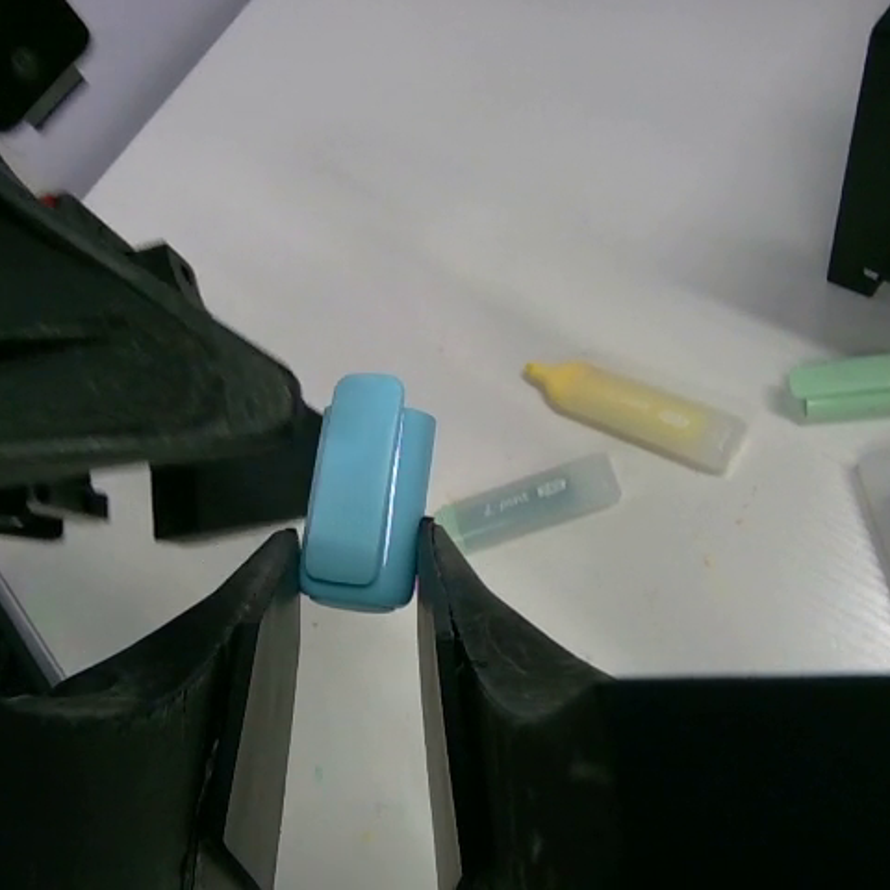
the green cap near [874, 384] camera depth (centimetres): 27.8
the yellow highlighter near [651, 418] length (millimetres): 101
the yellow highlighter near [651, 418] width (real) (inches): 1.0
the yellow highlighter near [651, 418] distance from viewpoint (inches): 12.3
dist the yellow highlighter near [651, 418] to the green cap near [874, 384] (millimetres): 82
